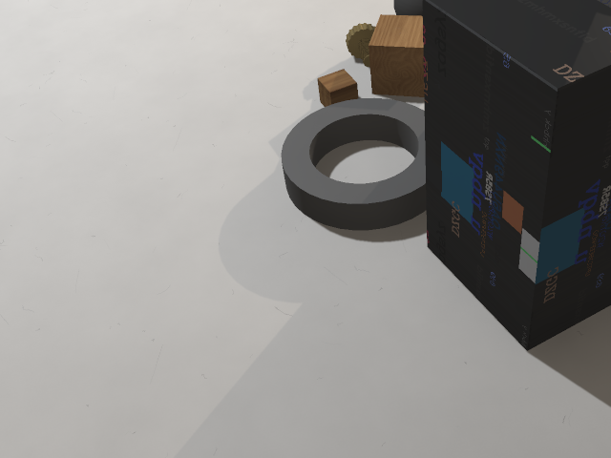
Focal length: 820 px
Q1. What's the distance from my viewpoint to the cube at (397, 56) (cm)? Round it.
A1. 62

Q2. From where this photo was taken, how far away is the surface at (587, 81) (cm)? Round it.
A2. 34

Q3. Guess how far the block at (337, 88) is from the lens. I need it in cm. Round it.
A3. 63

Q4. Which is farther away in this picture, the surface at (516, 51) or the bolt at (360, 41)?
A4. bolt at (360, 41)

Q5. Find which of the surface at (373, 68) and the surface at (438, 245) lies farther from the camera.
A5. surface at (373, 68)

